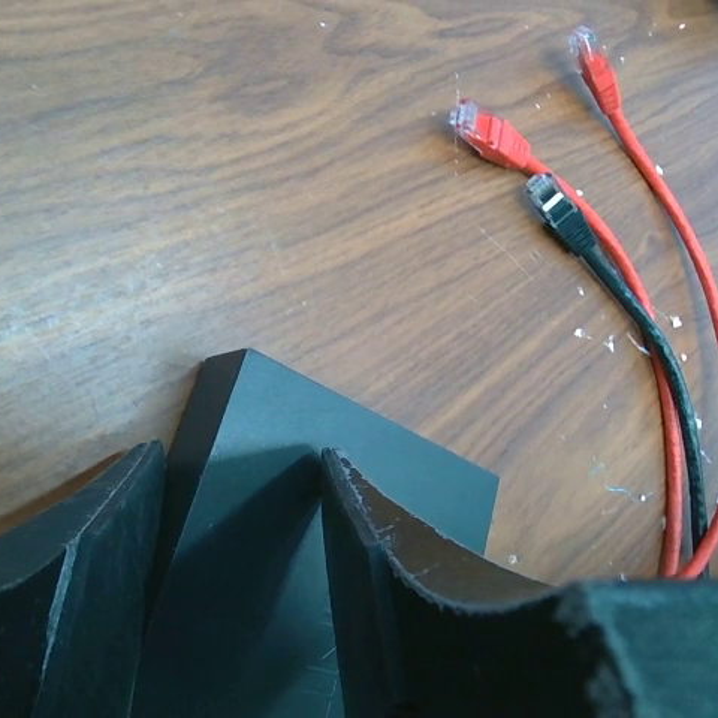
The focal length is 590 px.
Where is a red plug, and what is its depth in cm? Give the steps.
Location: (492, 135)
Edges: (457, 106), (526, 166)
Apparent size = sqrt((526 - 457)^2 + (166 - 106)^2) = 91 px
Actual size: about 3.9 cm
Distance from the camera = focal length * actual size / apparent size = 590 * 3.9 / 91 = 25.3 cm
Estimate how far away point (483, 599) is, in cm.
6.1
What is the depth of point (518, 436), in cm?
23.0
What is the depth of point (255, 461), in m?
0.143
